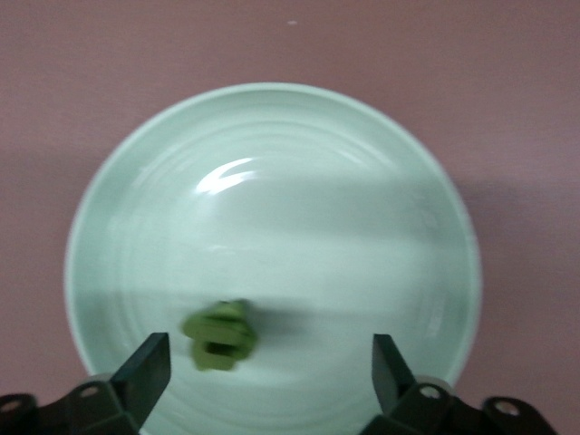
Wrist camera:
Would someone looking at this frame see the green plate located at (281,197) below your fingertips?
No.
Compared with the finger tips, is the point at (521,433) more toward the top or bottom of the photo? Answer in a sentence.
The point at (521,433) is nearer the bottom of the photo than the finger tips.
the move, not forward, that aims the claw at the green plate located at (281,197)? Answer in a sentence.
That's 0.4 centimetres to the right and 7.3 centimetres up.
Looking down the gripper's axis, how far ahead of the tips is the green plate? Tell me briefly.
Estimated 2.8 centimetres.
